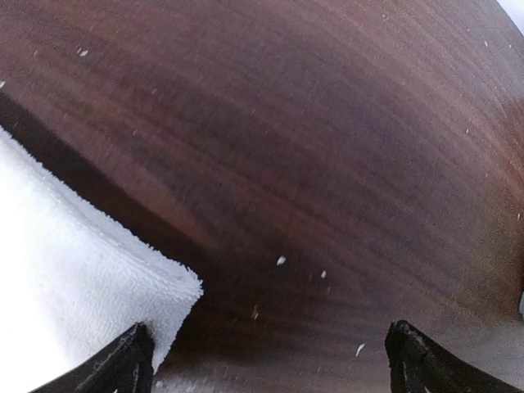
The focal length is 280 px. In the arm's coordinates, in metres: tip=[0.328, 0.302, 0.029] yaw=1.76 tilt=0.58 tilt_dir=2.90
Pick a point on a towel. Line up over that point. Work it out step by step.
Towel: at (80, 278)
Spot straight below the gripper: (259, 326)
Offset right in the image ≈ -0.072 m
Offset up in the image ≈ 0.023 m
Image right, in the arm's axes = (cos(yaw), sin(yaw)) = (cos(1.76), sin(1.76)) = (-0.188, 0.982)
Image up, in the arm's axes = (-sin(yaw), cos(yaw)) = (-0.982, -0.188)
Move = offset right · image right + offset up · image up = -0.072 · (-0.188, 0.982) + 0.023 · (-0.982, -0.188) = (-0.009, -0.075) m
Goal = tip + move = (0.328, 0.302) + (-0.009, -0.075) = (0.319, 0.227) m
Distance to move = √((-0.009)² + (-0.075)²) = 0.076 m
Lined up to begin with (within 0.02 m)? 0.076 ≥ 0.02, so no
